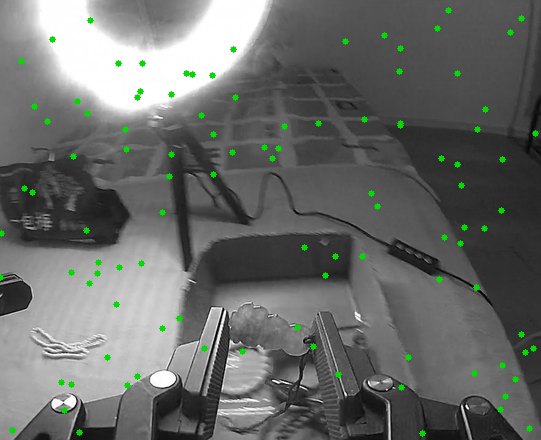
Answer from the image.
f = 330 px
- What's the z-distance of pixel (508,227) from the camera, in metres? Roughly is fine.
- about 0.96 meters
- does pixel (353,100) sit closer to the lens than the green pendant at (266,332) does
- no
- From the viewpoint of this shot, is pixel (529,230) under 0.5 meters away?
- no
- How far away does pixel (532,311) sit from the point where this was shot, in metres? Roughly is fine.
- about 0.67 meters
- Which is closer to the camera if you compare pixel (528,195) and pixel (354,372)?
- pixel (354,372)
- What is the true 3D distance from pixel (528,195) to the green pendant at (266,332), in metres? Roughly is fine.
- about 1.50 meters
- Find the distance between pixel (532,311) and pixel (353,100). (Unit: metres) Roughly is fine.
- about 0.84 meters
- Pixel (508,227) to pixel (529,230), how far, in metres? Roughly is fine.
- about 0.10 meters
